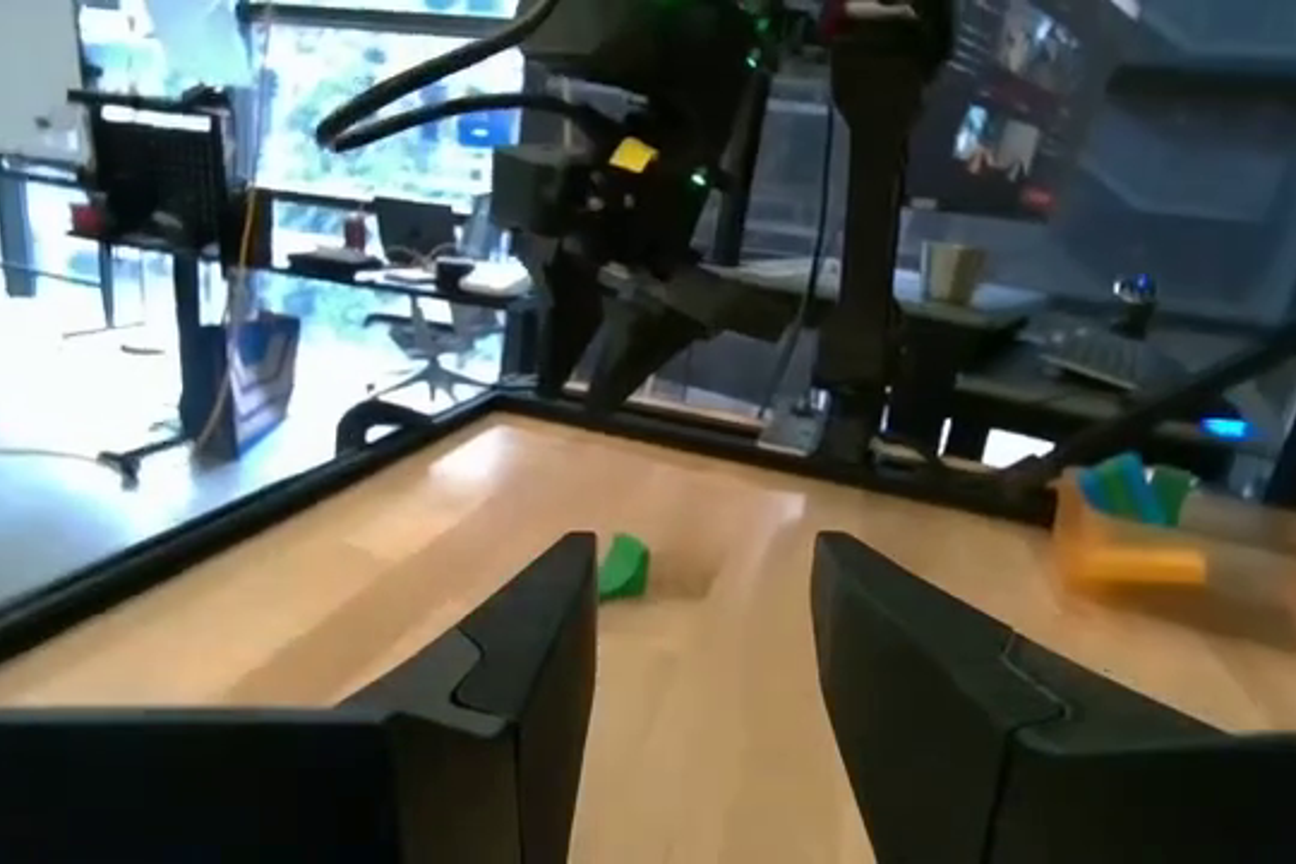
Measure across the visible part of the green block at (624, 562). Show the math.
Physical span ≈ 4.0 cm
Opposite edges: (624, 536), (624, 596)
Span in the image = 596 − 536 = 60 px
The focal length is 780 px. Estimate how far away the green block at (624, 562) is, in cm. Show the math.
Distance from the camera = focal length × physical span ÷ span in the image = 780 × 4.0 ÷ 60 = 52.0 cm
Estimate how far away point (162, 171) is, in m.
2.254
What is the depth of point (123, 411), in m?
3.249
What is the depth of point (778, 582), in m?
0.534
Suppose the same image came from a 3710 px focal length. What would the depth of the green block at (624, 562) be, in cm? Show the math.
Distance from the camera = focal length × physical span ÷ span in the image = 3710 × 4.0 ÷ 60 = 247.3 cm
